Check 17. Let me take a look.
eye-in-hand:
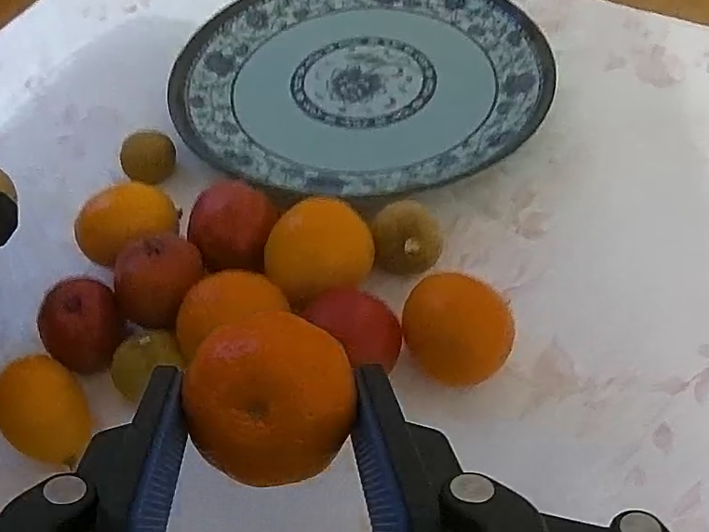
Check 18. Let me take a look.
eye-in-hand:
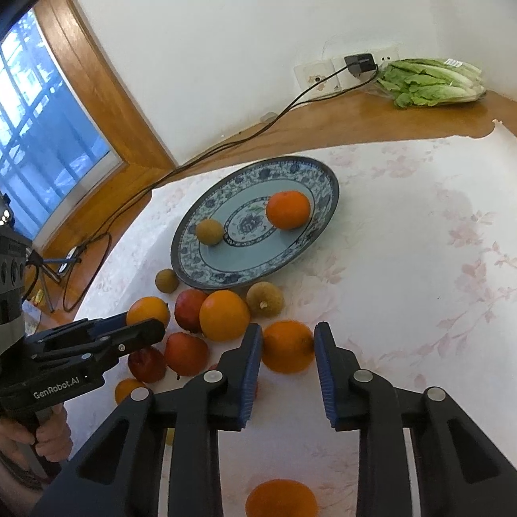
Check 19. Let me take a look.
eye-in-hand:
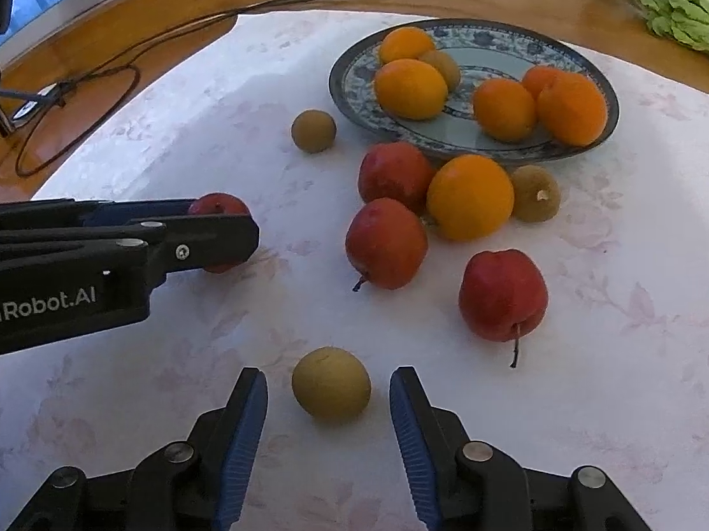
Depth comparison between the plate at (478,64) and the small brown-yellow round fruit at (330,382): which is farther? The plate, I'd say.
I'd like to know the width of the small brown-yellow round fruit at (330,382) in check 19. It measures about 2.6 centimeters.
